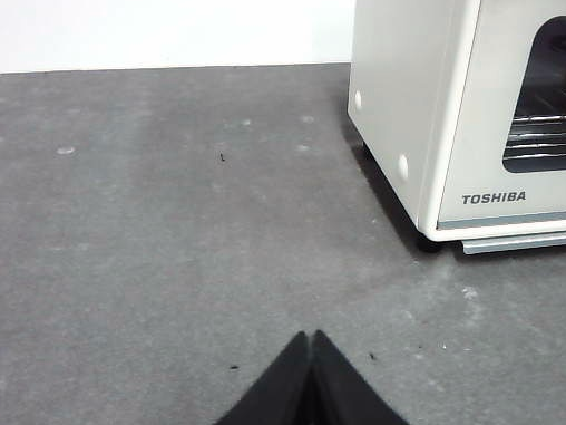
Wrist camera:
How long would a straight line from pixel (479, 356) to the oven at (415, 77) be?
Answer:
16.6 cm
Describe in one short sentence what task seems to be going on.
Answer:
The gripper seems to be positioned near a toaster oven, but no specific task is clear yet.
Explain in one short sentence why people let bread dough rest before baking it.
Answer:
Resting gives the yeast time to make gas, so the bread turns out light and airy.
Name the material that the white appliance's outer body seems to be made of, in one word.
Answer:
Metal
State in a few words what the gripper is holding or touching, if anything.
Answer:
Nothing that can be seen
